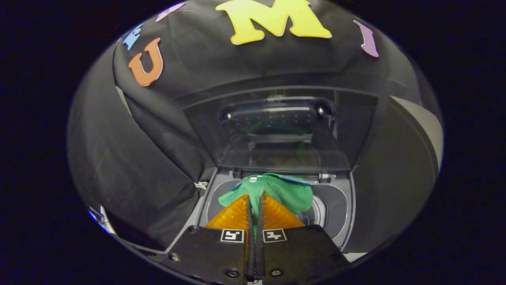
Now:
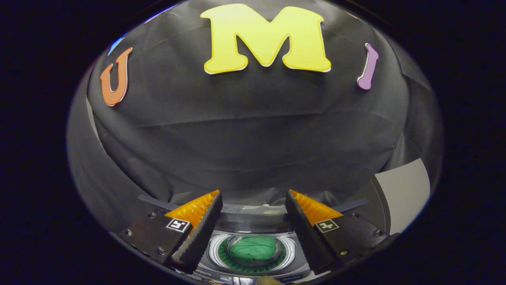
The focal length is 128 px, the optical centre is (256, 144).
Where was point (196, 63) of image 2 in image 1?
[224, 40]
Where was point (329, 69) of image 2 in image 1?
[330, 35]
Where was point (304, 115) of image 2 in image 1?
[321, 72]
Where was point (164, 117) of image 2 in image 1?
[199, 84]
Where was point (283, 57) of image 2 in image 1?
[290, 29]
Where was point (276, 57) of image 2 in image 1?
[285, 29]
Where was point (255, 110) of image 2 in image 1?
[278, 69]
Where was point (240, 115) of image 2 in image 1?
[266, 74]
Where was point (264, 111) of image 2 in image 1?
[286, 69]
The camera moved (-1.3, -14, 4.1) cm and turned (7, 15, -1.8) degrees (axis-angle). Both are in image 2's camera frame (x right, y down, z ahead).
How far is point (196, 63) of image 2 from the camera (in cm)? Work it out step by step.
In image 1: (224, 40)
Lens distortion: too large to triangulate
Depth ≈ 25.7 cm
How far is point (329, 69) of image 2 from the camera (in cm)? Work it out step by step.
In image 1: (330, 35)
Lens distortion: too large to triangulate
Depth ≈ 27.1 cm
